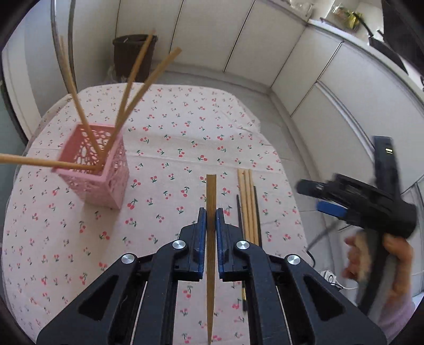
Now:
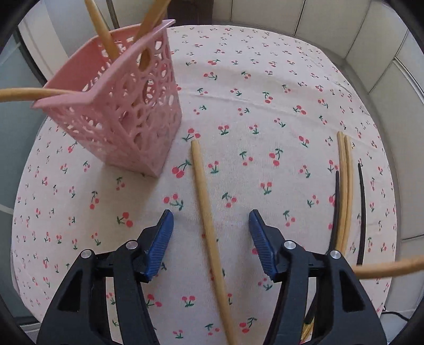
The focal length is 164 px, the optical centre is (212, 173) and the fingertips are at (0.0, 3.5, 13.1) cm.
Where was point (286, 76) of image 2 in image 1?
[195, 134]
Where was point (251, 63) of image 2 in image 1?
[171, 126]
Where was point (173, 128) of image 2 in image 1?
[125, 181]
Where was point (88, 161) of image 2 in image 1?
[72, 201]
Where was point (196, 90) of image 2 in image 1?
[136, 152]
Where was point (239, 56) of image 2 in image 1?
[164, 120]
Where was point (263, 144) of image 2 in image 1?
[177, 185]
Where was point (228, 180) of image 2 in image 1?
[158, 208]
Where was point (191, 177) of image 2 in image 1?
[138, 208]
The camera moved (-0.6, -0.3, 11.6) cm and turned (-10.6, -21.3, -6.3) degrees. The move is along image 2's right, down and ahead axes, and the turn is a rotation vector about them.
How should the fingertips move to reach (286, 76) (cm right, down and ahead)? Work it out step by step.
In image 1: (195, 134)
Lens distortion: too large to triangulate
Depth: about 17.8 cm
Right of the camera: about 10.2 cm
Down from the camera: about -13.1 cm
From the fingertips = (right, down, depth) - fingertips = (10.2, -13.1, 17.8) - (0.0, 3.5, 13.1) = (10.2, -16.6, 4.7) cm
Between the fingers? no
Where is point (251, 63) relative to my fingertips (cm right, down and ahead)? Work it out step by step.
In image 1: (171, 126)
Lens distortion: too large to triangulate
Depth: about 18.6 cm
Right of the camera: about 5.5 cm
Down from the camera: about -15.3 cm
From the fingertips = (right, down, depth) - fingertips = (5.5, -15.3, 18.6) - (0.0, 3.5, 13.1) = (5.5, -18.8, 5.5) cm
Between the fingers? no
